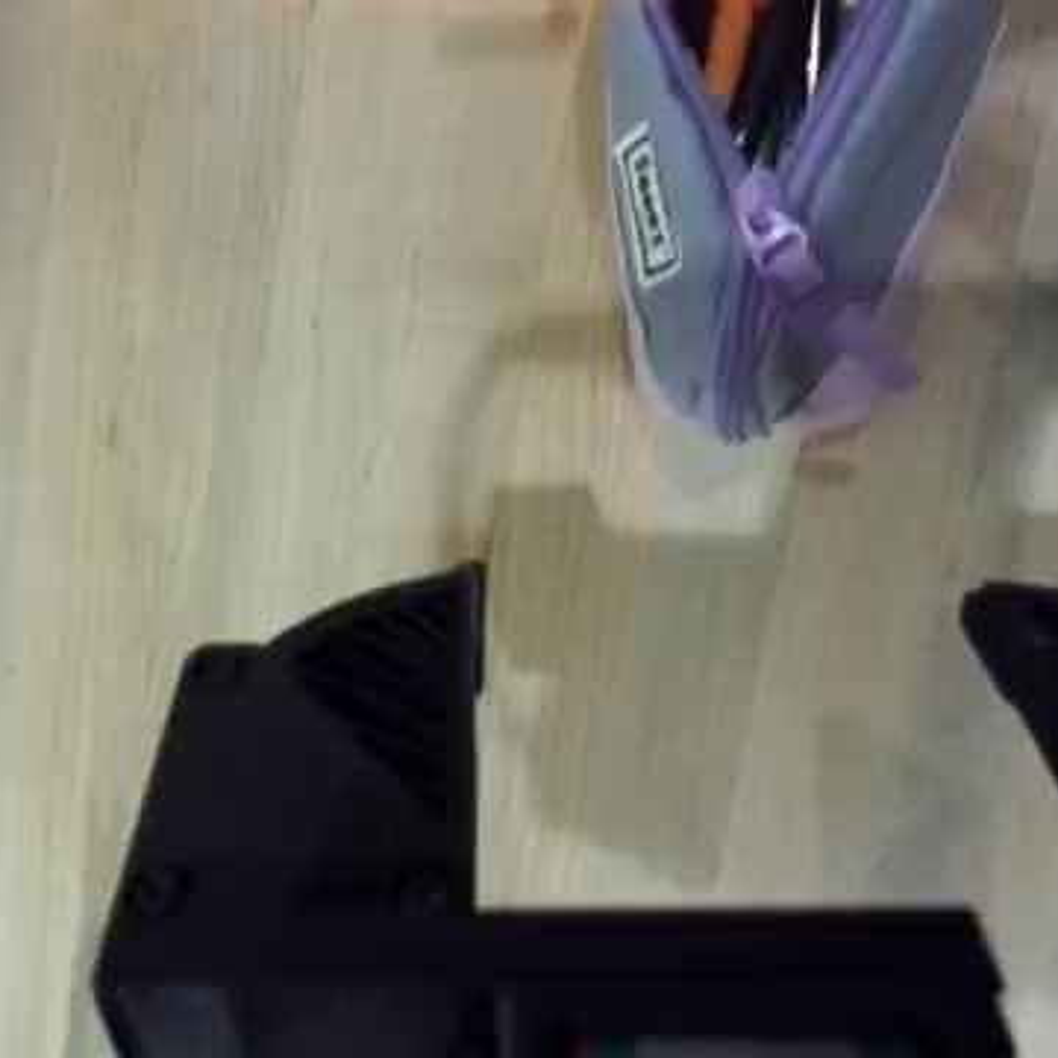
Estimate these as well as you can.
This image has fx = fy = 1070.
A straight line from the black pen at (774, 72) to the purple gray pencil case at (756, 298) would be 0.08 m long.
